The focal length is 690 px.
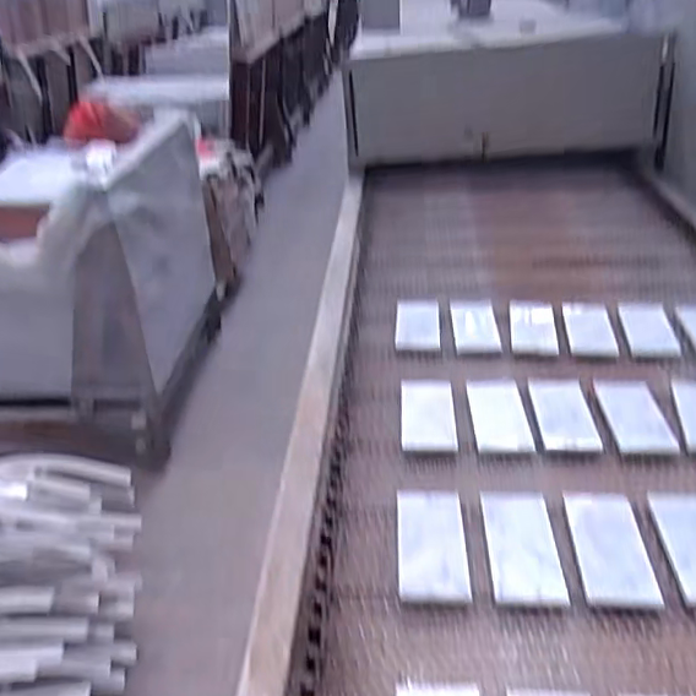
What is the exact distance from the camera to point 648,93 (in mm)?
2163

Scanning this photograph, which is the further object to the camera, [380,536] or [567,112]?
[567,112]

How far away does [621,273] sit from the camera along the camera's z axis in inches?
60.48

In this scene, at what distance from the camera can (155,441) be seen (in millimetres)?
2138

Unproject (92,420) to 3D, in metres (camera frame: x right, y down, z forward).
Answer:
(-0.779, 0.222, 2.100)

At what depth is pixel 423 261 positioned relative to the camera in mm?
1606

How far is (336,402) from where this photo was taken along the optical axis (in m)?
1.09

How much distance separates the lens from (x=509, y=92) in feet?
7.18

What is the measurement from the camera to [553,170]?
2198 millimetres

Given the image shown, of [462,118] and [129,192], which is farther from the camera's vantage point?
[462,118]

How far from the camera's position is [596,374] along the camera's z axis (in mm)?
1152

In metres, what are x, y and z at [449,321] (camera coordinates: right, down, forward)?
(0.192, -0.050, 1.307)

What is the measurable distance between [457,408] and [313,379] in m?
0.25

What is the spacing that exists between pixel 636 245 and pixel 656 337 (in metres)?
0.54

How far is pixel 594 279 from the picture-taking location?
1496 millimetres

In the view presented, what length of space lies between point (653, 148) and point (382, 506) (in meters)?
1.81

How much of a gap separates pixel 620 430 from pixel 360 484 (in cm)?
39.4

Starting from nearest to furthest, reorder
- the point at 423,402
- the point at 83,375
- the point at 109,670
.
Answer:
the point at 423,402, the point at 109,670, the point at 83,375

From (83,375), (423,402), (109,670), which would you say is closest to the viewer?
(423,402)

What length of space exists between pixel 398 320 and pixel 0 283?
127.8cm

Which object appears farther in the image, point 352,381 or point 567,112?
point 567,112

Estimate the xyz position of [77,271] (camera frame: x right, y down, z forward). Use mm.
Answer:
(-729, -206, 1856)

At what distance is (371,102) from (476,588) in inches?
69.13
